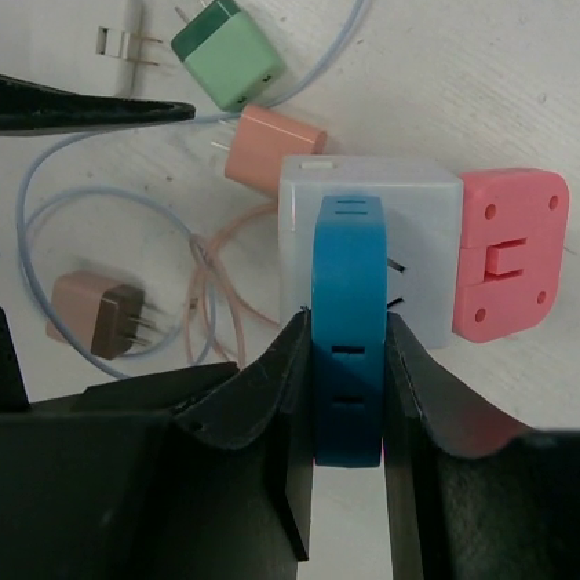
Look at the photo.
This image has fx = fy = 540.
[request] Could you tell me whether the green adapter would fit into a gap 1 inch wide?
[reply] no
[request] What's the distance to the pink plug at (515,208) from the camera position?
[reply] 8.0 inches
[request] Any idea how far the pink plug at (515,208) is from the green adapter at (222,46)?
[reply] 6.7 inches
[request] From where this photo was taken, how far away is the green adapter?
[reply] 10.7 inches
